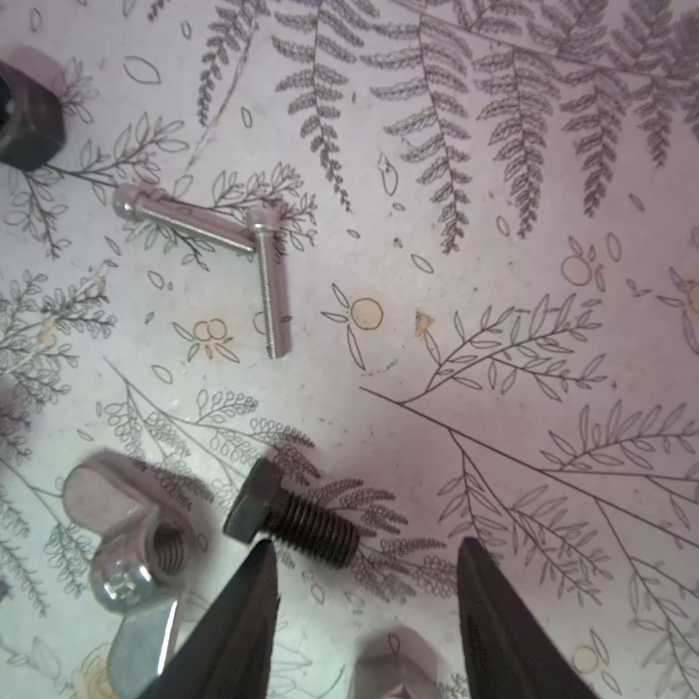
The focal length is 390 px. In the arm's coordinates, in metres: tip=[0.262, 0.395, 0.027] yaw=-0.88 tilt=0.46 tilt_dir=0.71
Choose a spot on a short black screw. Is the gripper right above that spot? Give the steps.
Short black screw: at (293, 517)
Spot straight below the gripper: (370, 538)
Offset right in the image ≈ -0.019 m
Offset up in the image ≈ 0.010 m
Image right, in the arm's axes = (cos(yaw), sin(yaw)) = (cos(-0.88), sin(-0.88)) = (0.637, -0.771)
Image up, in the arm's axes = (-sin(yaw), cos(yaw)) = (0.771, 0.637)
Move = offset right * image right + offset up * image up = -0.019 * (0.637, -0.771) + 0.010 * (0.771, 0.637) = (-0.004, 0.021) m
Target = tip + move = (0.262, 0.395) + (-0.004, 0.021) = (0.258, 0.416) m
Length of the move = sqrt((-0.004)^2 + 0.021^2) = 0.021 m
Lined up (within 0.02 m)? 0.021 >= 0.02, so no
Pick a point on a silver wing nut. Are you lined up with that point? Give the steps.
Silver wing nut: at (136, 545)
Spot straight below the gripper: (370, 538)
Offset right in the image ≈ -0.056 m
Offset up in the image ≈ 0.005 m
Image right, in the arm's axes = (cos(yaw), sin(yaw)) = (cos(-0.88), sin(-0.88)) = (0.637, -0.771)
Image up, in the arm's axes = (-sin(yaw), cos(yaw)) = (0.771, 0.637)
Move = offset right * image right + offset up * image up = -0.056 * (0.637, -0.771) + 0.005 * (0.771, 0.637) = (-0.032, 0.046) m
Target = tip + move = (0.262, 0.395) + (-0.032, 0.046) = (0.230, 0.441) m
Length of the move = sqrt((-0.032)^2 + 0.046^2) = 0.056 m
Lined up (within 0.02 m)? 0.056 >= 0.02, so no
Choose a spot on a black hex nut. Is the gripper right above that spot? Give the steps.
Black hex nut: at (3, 112)
Spot straight below the gripper: (370, 538)
Offset right in the image ≈ -0.097 m
Offset up in the image ≈ 0.106 m
Image right, in the arm's axes = (cos(yaw), sin(yaw)) = (cos(-0.88), sin(-0.88)) = (0.637, -0.771)
Image up, in the arm's axes = (-sin(yaw), cos(yaw)) = (0.771, 0.637)
Move = offset right * image right + offset up * image up = -0.097 * (0.637, -0.771) + 0.106 * (0.771, 0.637) = (0.020, 0.142) m
Target = tip + move = (0.262, 0.395) + (0.020, 0.142) = (0.282, 0.537) m
Length of the move = sqrt(0.020^2 + 0.142^2) = 0.143 m
Lined up (within 0.02 m)? 0.143 >= 0.02, so no
